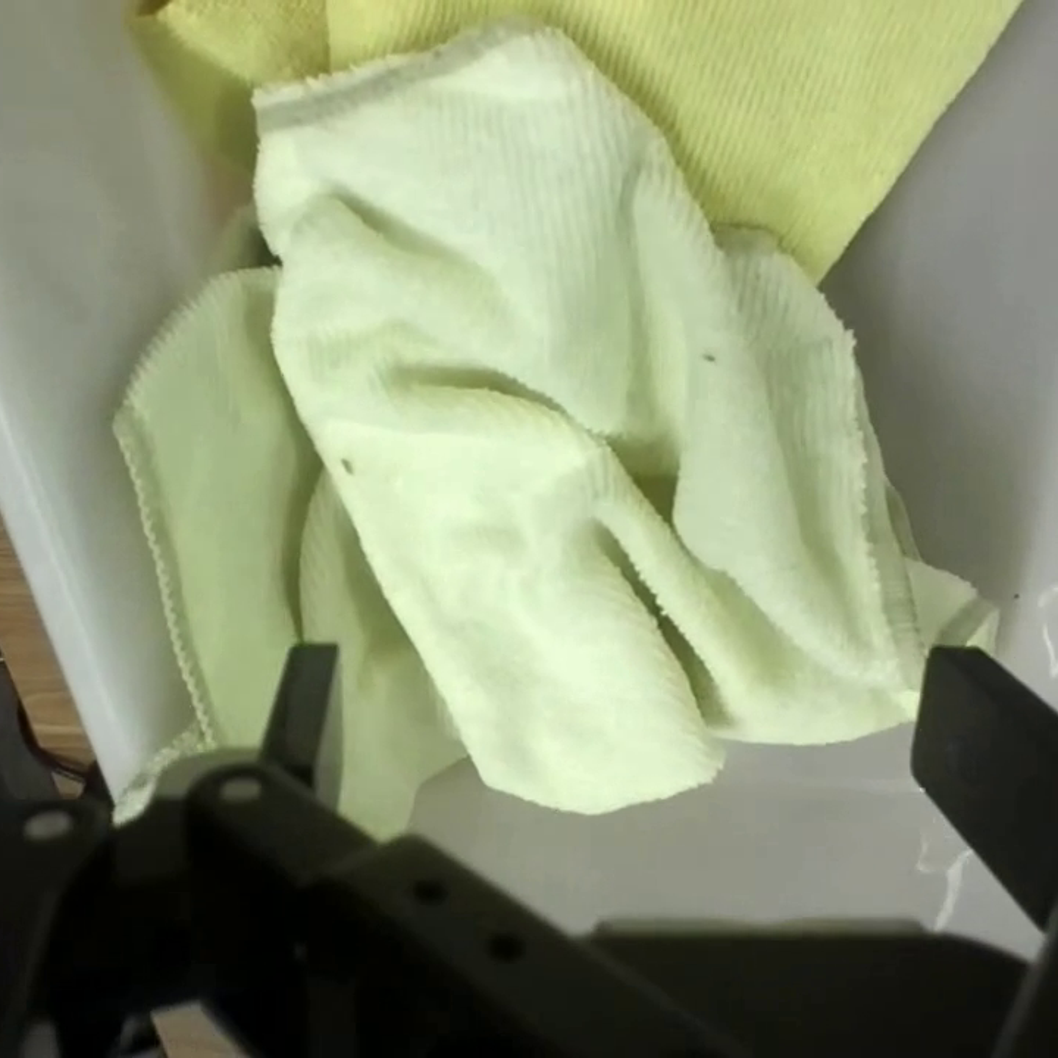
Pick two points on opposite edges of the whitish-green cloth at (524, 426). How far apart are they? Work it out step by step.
True size ≈ 14.7 cm
Edge pixels: (149, 529), (849, 338)
Size in pixels = √((849 - 149)² + (529 - 338)²) = 726 px
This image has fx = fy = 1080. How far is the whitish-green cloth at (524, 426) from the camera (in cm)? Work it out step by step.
Distance = focal length · true size / size in pixels = 1080 · 14.7 / 726 = 21.9 cm
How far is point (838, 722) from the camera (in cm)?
23.8
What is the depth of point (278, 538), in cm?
24.7
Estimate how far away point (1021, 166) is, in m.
0.225
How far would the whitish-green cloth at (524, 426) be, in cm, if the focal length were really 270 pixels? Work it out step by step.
Distance = focal length · true size / size in pixels = 270 · 14.7 / 726 = 5.5 cm
